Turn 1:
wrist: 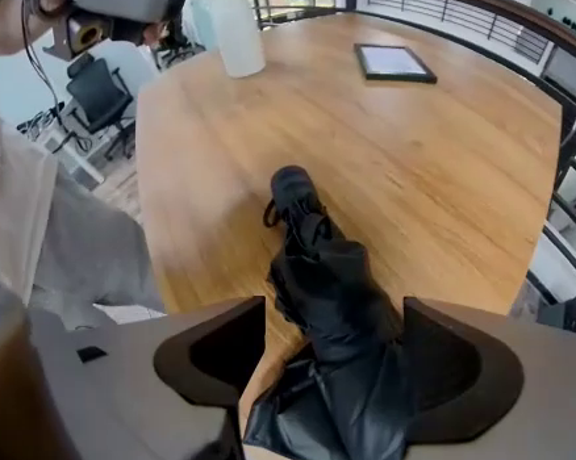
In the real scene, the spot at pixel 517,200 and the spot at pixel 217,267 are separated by 38 cm, point to point.
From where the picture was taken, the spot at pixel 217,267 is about 21 cm away.
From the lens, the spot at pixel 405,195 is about 19 cm away.
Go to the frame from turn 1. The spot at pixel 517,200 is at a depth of 15 cm.
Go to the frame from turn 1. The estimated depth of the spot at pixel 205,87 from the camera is 40 cm.
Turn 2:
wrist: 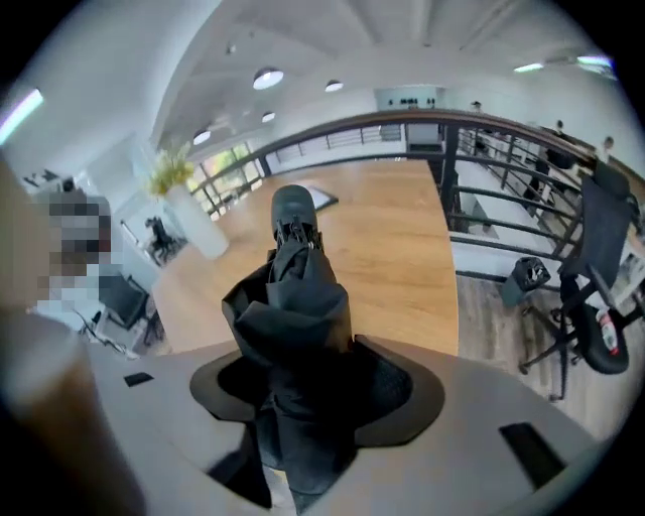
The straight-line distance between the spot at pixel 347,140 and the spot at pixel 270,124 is 360 cm.
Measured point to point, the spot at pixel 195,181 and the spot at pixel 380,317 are 752 cm apart.
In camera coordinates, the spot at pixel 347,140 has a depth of 558 cm.
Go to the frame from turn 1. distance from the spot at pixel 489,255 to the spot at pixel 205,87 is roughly 61 cm
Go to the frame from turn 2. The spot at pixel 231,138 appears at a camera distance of 406 cm.
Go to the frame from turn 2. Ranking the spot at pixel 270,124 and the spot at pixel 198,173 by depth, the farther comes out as the spot at pixel 270,124.
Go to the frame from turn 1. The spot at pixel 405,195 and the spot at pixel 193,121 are 38 cm apart.
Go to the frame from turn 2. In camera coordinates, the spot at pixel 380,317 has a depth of 19 cm.
